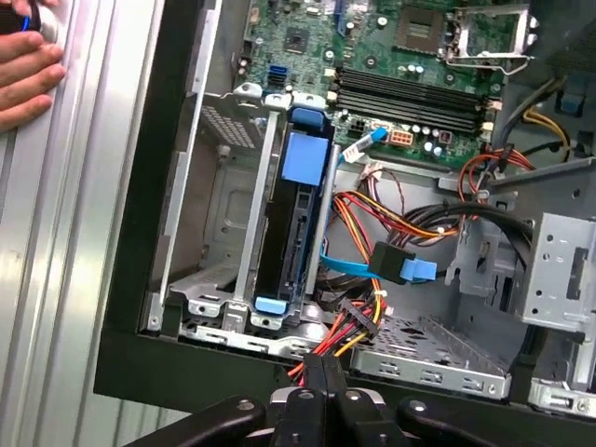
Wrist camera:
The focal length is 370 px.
Let me check the distance from pixel (497, 374) to pixel (161, 318). I need it in inches. Answer: The distance from pixel (497, 374) to pixel (161, 318) is 7.2 in.
Pixel (188, 147) or pixel (40, 132): which one is farther away from the camera? Answer: Of the pair pixel (188, 147) and pixel (40, 132), the one farther out is pixel (40, 132).
Can you tell how much farther the camera is from pixel (424, 257) than from pixel (161, 318) in inches? Answer: Seen from the camera, pixel (424, 257) lies further off than pixel (161, 318) by about 6.4 in.
Let me know the depth of pixel (484, 35). I need it in inches. Answer: The camera is separated from pixel (484, 35) by 13.4 in.
